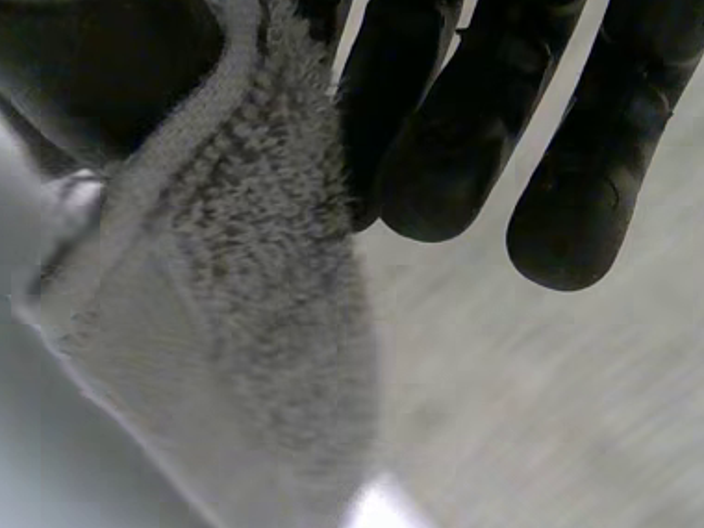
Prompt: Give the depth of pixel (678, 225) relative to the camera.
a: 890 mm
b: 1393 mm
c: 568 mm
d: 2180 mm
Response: c

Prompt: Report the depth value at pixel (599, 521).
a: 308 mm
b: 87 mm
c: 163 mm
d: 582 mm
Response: d

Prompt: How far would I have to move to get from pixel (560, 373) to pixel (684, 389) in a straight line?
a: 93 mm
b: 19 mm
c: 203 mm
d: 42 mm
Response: a

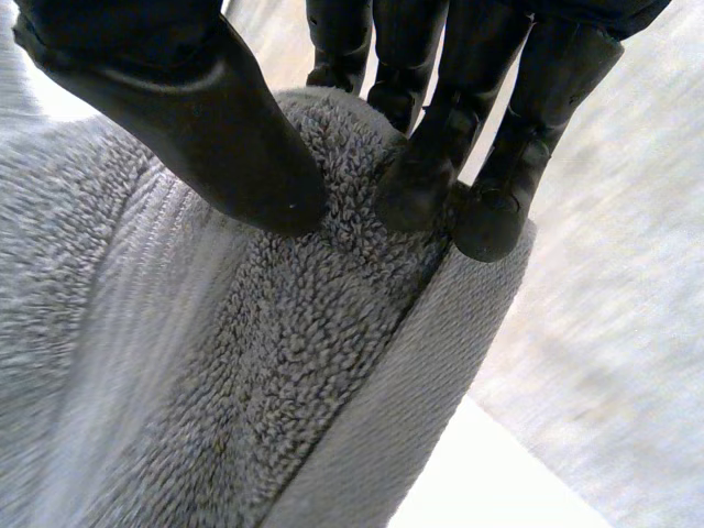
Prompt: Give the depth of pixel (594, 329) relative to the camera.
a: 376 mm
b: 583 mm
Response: b

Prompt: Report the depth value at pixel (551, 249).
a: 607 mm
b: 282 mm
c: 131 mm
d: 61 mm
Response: a

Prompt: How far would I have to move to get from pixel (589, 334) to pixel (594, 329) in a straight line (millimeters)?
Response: 10 mm

